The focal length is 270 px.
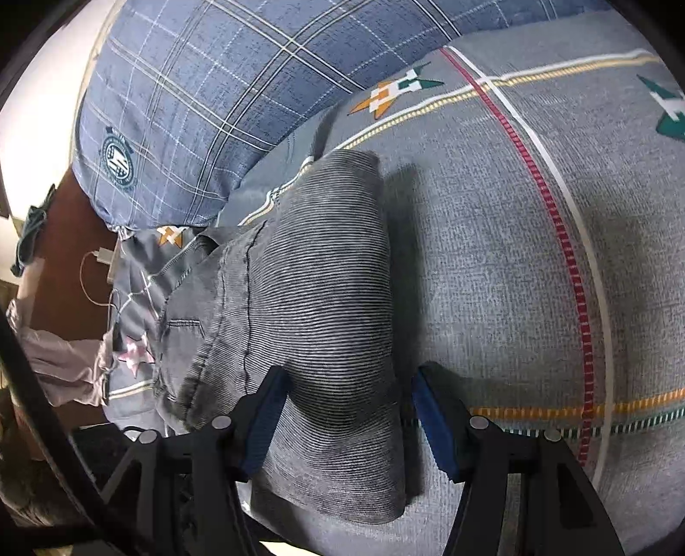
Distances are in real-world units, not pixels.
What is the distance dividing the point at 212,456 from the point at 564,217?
0.168 m

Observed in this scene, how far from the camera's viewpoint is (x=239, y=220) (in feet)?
1.159

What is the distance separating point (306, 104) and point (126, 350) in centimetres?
59.0

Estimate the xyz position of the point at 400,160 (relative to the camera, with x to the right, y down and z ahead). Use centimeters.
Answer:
(4.1, -8.4, 17.2)

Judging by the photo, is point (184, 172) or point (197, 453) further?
point (184, 172)

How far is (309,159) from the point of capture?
251mm

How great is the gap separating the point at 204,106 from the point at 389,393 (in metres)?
0.452

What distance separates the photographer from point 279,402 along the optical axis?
10.6cm

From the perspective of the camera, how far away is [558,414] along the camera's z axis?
7.2 cm

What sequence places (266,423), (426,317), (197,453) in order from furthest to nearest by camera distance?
(426,317) → (266,423) → (197,453)

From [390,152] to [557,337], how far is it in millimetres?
165

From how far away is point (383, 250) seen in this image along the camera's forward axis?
0.428ft

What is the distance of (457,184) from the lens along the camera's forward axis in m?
0.135

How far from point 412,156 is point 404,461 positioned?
190 mm

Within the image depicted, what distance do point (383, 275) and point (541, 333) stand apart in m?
0.080

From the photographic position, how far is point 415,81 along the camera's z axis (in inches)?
7.96

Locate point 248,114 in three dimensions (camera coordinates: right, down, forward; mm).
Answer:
(-143, -251, 329)

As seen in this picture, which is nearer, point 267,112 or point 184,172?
point 267,112

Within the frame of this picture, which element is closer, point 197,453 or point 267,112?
point 197,453

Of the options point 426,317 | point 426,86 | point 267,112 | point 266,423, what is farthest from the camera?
point 267,112

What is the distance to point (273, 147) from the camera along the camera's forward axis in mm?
385

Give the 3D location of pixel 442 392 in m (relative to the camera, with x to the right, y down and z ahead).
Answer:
(0.039, 0.044, 0.090)

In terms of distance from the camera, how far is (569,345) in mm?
79
